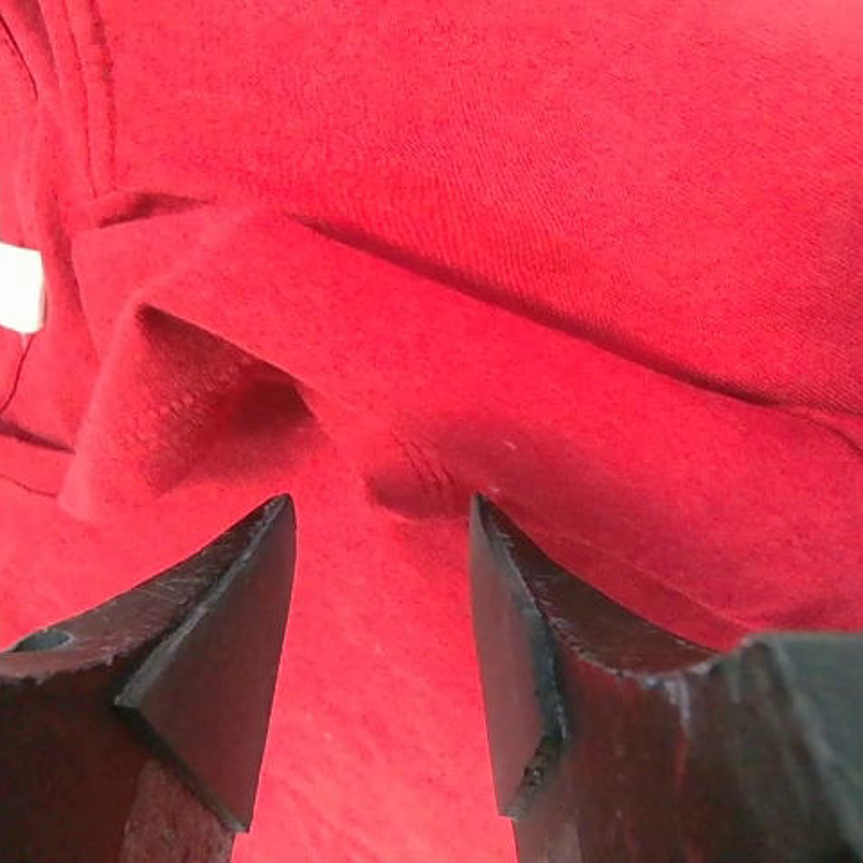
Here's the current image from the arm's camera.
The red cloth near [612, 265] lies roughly 6.8 cm from the fingertips.
